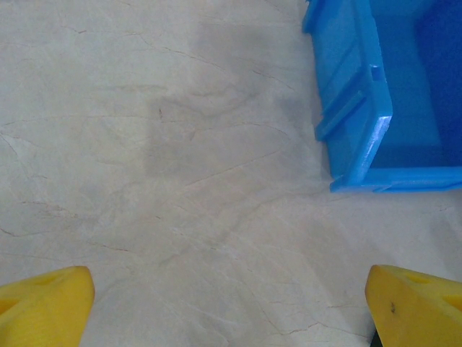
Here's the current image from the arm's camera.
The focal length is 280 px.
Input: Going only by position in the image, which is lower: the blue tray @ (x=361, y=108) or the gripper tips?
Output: the gripper tips
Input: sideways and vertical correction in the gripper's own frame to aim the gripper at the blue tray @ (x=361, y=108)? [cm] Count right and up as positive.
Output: [10.0, 2.4]
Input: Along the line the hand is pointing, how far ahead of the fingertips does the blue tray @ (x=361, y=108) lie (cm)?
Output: 14.2
